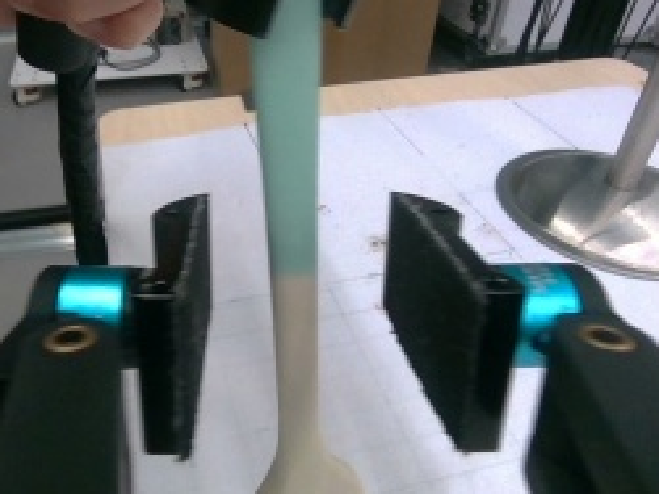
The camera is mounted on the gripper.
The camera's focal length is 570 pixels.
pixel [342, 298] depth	33 cm
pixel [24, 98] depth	185 cm
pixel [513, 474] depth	26 cm
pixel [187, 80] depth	199 cm
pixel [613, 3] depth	137 cm
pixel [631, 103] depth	57 cm
